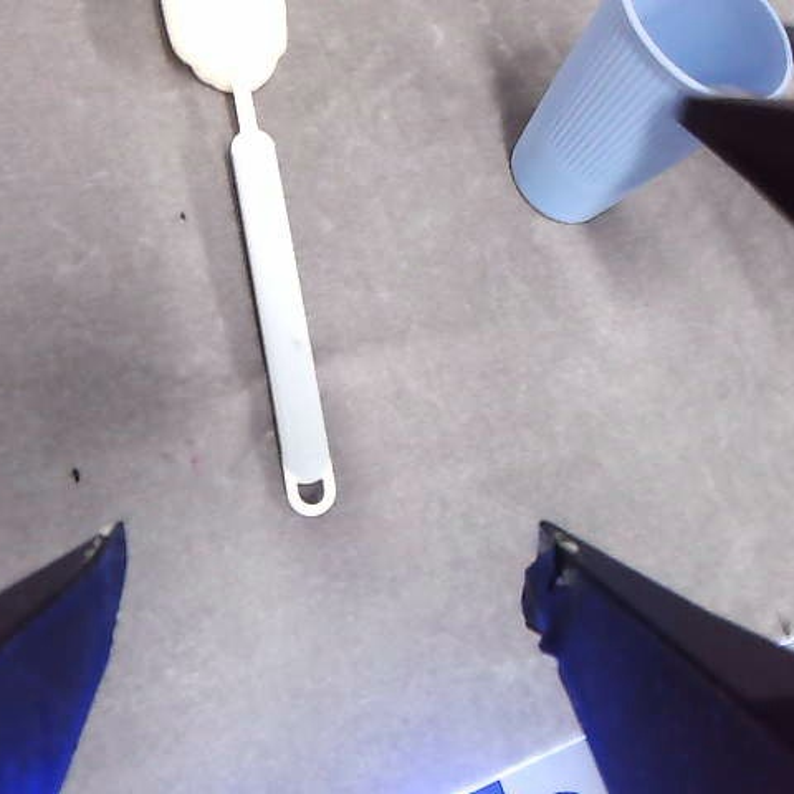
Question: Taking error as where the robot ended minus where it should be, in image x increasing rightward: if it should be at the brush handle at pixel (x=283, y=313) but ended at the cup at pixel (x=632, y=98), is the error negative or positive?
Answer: positive

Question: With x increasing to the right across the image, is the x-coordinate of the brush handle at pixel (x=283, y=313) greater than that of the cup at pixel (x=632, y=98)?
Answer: no

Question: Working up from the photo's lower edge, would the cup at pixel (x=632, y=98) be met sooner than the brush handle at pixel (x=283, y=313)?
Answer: no

